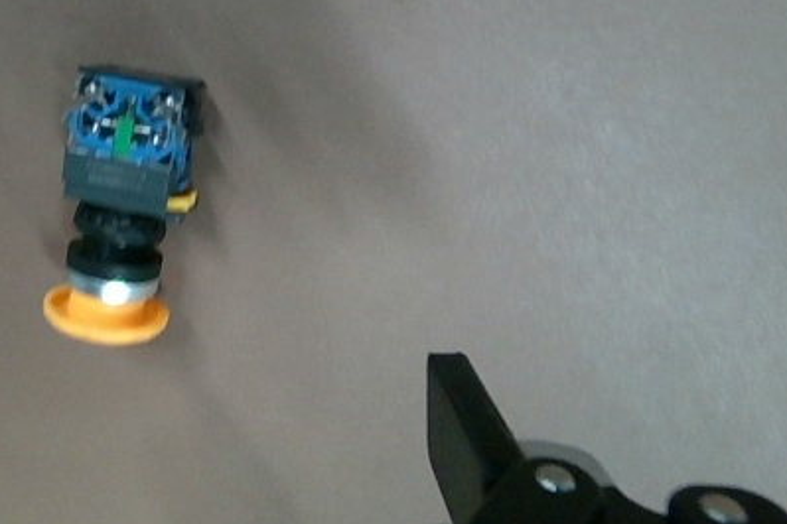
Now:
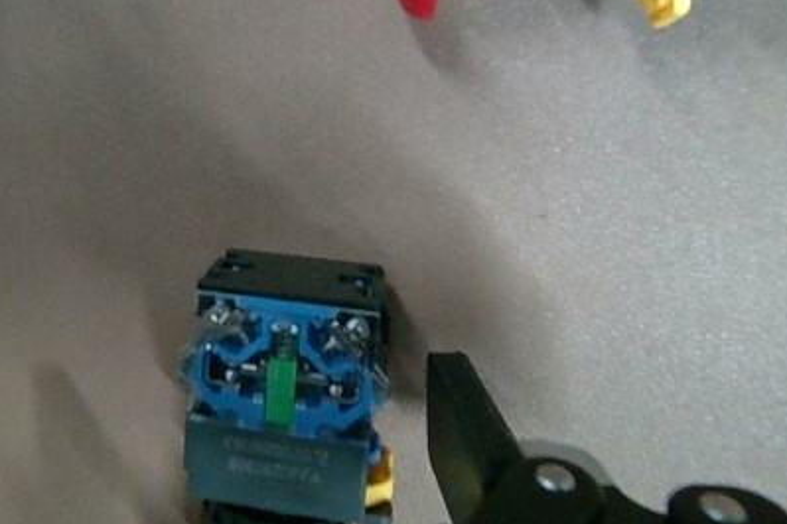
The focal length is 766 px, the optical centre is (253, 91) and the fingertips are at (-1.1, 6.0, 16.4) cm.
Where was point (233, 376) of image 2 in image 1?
[96, 127]
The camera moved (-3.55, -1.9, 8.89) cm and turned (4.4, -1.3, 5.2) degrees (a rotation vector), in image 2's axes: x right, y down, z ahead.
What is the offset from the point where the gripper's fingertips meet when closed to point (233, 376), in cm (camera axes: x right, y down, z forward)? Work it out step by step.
In image 1: (96, 127)
Lens distortion: small
Corrected for the turn = (96, 127) rotated by (-4.4, 1.3, -5.2) degrees = (120, 199)
Disparity in y = 199 - 376 = -177 px
Pixels from centre = 199 - 91 = 108 px
Depth = (focal length · move down - pixels from centre · move ahead) / disparity = (766 · (-1.9) - 108 · 8.89) / (-177) = (-1455.4 - 960.12) / (-177) = -2415.52 / (-177) = 13.6 cm
Right of the camera = (x - centre x) · depth / focal length = (233 - 253) · 13.6 / 766 = -0.4 cm
Down from the camera = (y - centre y) · depth / focal length = (376 - 91) · 13.6 / 766 = 5.1 cm
Offset = (right, down, depth) - fingertips = (-0.4, 5.1, 13.6) - (-1.1, 6.0, 16.4) = (0.7, -0.9, -2.8) cm
If I closed now, would that point be between the fingertips? maybe
